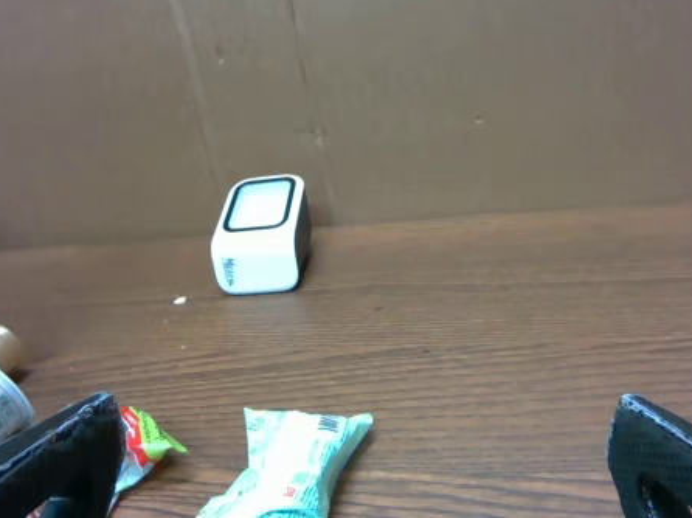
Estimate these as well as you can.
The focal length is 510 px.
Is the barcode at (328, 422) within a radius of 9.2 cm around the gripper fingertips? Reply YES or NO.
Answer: NO
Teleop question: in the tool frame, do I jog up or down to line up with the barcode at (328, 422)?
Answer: down
